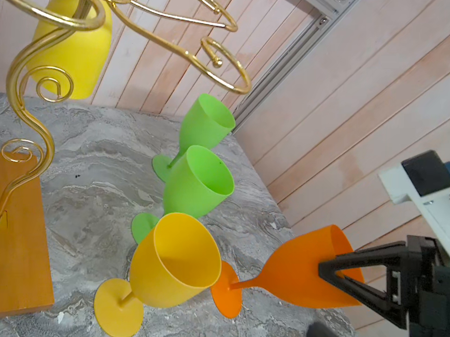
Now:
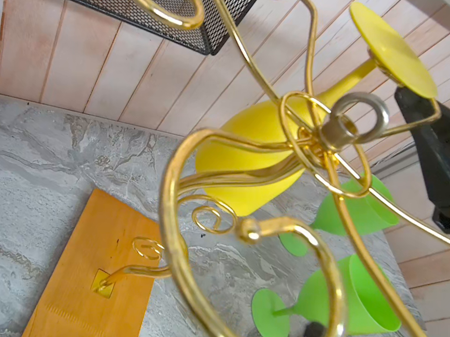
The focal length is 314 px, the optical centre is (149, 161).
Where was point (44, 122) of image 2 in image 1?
out of view
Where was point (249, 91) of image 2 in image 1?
hidden
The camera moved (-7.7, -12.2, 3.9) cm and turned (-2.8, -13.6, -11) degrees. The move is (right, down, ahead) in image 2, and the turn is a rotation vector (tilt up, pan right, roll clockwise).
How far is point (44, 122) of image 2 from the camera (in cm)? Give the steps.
Same point in image 1: out of view, so can't triangulate
Estimated depth: about 45.5 cm
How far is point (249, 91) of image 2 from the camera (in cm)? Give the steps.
Same point in image 1: hidden, so can't triangulate
Estimated depth: about 52.9 cm
